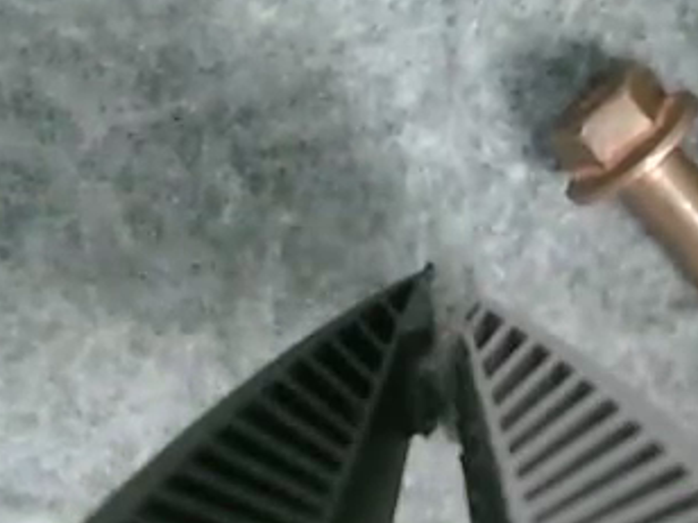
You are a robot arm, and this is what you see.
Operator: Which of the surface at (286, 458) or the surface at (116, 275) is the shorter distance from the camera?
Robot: For the surface at (286, 458) versus the surface at (116, 275), closer to the camera is the surface at (286, 458).
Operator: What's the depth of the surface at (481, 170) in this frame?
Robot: From the lens, the surface at (481, 170) is about 13.9 centimeters away.
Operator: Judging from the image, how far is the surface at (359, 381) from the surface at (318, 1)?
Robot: The distance from the surface at (359, 381) to the surface at (318, 1) is 5.4 centimeters.
